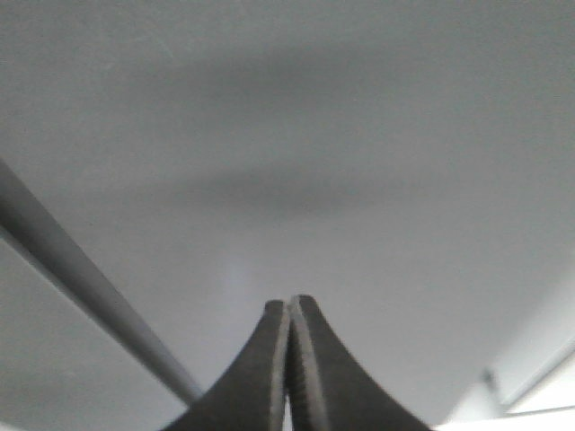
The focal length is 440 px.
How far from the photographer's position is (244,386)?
7.3 centimetres

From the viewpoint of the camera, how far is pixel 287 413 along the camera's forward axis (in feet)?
0.309

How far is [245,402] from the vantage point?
6.9cm

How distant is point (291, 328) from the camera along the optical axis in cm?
9.6

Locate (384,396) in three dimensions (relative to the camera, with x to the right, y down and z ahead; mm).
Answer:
(15, 31, 71)

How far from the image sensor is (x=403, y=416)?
0.065 metres

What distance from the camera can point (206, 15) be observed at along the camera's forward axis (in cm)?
12.4

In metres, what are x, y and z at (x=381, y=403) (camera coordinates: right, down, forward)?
(0.014, 0.031, 0.069)

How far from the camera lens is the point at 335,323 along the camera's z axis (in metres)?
0.314

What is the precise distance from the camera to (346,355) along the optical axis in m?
0.084

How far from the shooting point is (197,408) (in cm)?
6.7
